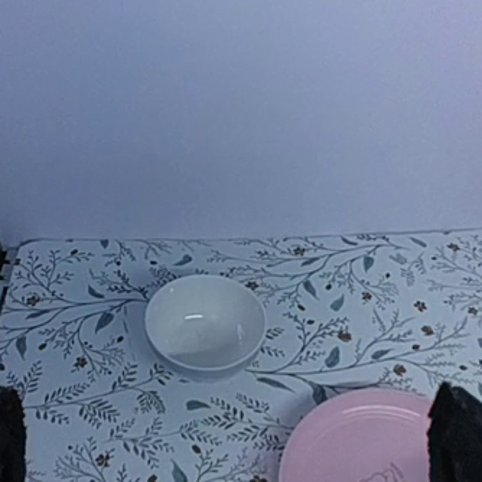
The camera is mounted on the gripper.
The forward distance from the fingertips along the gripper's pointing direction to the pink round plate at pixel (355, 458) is 17.5 cm.
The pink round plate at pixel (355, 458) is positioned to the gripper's right.
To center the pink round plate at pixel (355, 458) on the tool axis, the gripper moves 11.8 cm to the right and 31.6 cm down.
